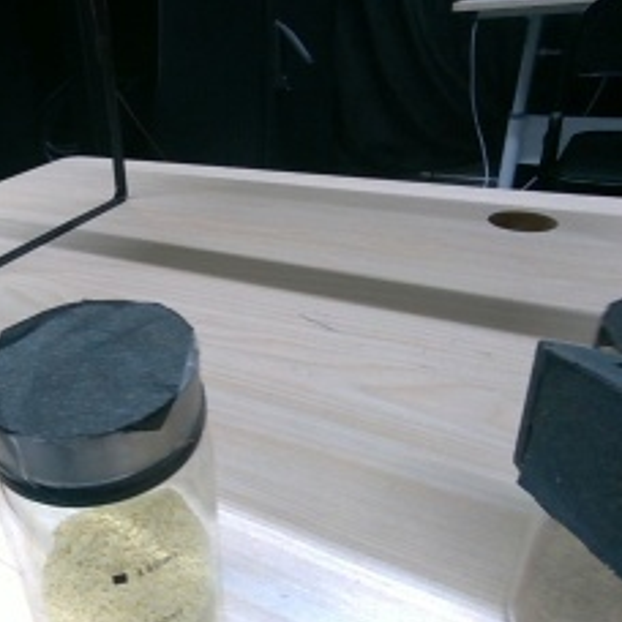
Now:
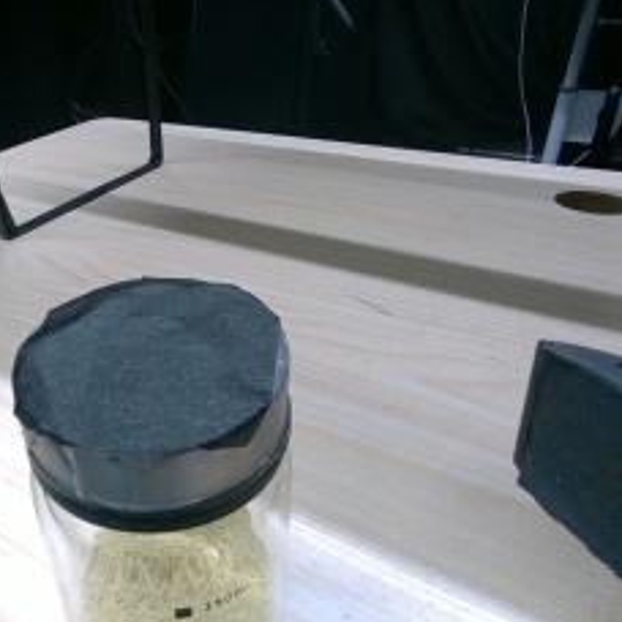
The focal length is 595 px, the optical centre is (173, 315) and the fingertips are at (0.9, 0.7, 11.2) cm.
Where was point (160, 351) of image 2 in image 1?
[92, 358]
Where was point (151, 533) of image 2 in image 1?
[86, 507]
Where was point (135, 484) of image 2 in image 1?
[67, 463]
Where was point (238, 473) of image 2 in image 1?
[156, 453]
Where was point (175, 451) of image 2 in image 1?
[99, 434]
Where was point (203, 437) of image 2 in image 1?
[122, 423]
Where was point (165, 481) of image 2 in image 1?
[92, 460]
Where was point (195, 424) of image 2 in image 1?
[116, 413]
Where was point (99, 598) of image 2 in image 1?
[47, 570]
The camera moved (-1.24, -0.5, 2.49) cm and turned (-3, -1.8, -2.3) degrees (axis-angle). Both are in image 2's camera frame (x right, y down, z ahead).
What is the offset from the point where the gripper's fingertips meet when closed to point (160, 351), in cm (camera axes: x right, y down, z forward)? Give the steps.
Match in image 1: (92, 358)
Lens distortion: small
Without the rotation = (92, 358) rotated by (3, 1.8, 2.3) degrees = (110, 324)
Disparity in x = 110 - 160 = -50 px
Pixels from centre = 110 - 173 = -63 px
Depth = (focal length * move right - pixels from centre * move ahead) / disparity = (595 * (-1.24) - (-63) * 2.49) / (-50) = (-737.8 - (-156.87)) / (-50) = -580.93 / (-50) = 11.6 cm
Right of the camera = (x - centre x) * depth / focal length = (160 - 173) * 11.6 / 595 = -0.3 cm
Down from the camera = (y - centre y) * depth / focal length = (351 - 315) * 11.6 / 595 = 0.7 cm
Offset = (right, down, depth) - fingertips = (-0.3, 0.7, 11.6) - (0.9, 0.7, 11.2) = (-1.2, 0.0, 0.4) cm
Would the fingertips close on that exact spot? yes
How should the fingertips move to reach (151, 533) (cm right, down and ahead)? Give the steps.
Match in image 1: (86, 507)
Lens distortion: small
Without the rotation = (86, 507) rotated by (3, 1.8, 2.3) degrees = (99, 469)
Disparity in y = 469 - 533 = -64 px
Pixels from centre = 469 - 315 = 154 px
Depth = (focal length * move down - pixels from centre * move ahead) / disparity = (595 * (-0.5) - 154 * 2.49) / (-64) = (-297.5 - 383.46) / (-64) = -680.96 / (-64) = 10.6 cm
Right of the camera = (x - centre x) * depth / focal length = (151 - 173) * 10.6 / 595 = -0.4 cm
Down from the camera = (y - centre y) * depth / focal length = (533 - 315) * 10.6 / 595 = 3.9 cm
Offset = (right, down, depth) - fingertips = (-0.4, 3.9, 10.6) - (0.9, 0.7, 11.2) = (-1.3, 3.2, -0.6) cm
Would the fingertips close on that exact spot? no
